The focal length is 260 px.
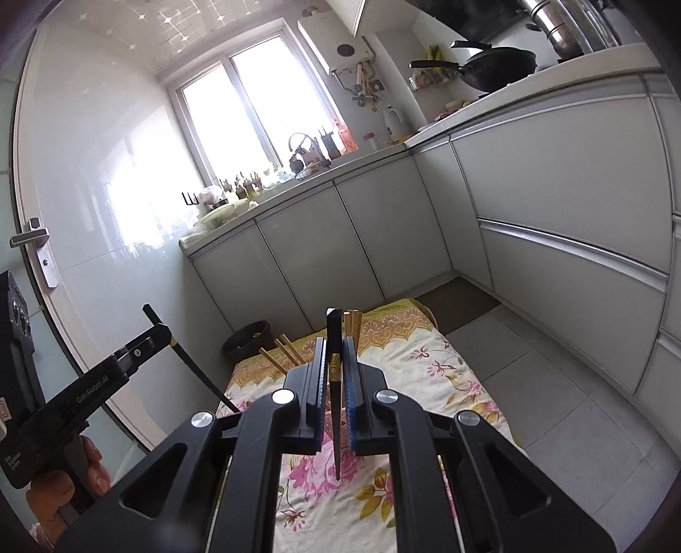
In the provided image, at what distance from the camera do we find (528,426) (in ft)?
1.551

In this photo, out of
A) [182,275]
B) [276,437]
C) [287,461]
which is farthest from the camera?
[182,275]

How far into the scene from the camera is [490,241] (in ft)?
2.675

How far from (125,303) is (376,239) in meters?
1.086

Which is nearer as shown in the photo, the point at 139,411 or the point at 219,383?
the point at 139,411

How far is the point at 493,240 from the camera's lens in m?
0.793

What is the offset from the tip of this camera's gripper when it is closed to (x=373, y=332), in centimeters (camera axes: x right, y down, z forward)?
(10.0, 9.8, 55.6)

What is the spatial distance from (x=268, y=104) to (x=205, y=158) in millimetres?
622

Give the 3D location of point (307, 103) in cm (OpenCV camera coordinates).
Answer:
(-20.5, -128.8, 157.1)

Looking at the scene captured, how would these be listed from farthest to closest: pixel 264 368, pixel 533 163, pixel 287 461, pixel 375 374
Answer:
pixel 264 368 → pixel 533 163 → pixel 287 461 → pixel 375 374

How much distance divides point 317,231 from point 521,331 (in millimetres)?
970

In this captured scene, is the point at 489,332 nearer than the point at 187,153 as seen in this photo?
Yes

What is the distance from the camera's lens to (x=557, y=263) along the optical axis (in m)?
0.495

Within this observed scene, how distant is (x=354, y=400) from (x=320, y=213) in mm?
1149

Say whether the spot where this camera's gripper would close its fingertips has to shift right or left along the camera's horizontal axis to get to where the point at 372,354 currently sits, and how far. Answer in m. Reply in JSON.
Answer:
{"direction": "right", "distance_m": 0.086}

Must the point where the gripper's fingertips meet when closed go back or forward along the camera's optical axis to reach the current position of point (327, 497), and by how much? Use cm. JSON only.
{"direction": "forward", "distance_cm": 17.3}

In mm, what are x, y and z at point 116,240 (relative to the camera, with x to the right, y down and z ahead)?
(-795, -152, 697)

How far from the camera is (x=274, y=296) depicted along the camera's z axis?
50.20 inches

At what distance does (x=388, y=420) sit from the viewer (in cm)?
7.3

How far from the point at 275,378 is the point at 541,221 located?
82.2 cm

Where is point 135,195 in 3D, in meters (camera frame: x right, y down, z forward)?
(-0.891, -0.385, 0.869)

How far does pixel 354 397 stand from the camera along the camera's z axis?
0.082m

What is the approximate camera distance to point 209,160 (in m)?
1.663

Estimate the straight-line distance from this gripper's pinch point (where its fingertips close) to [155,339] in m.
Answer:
0.141

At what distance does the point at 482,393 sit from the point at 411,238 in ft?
3.193

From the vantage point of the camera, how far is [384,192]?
1159mm

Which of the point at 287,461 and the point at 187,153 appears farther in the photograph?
the point at 187,153
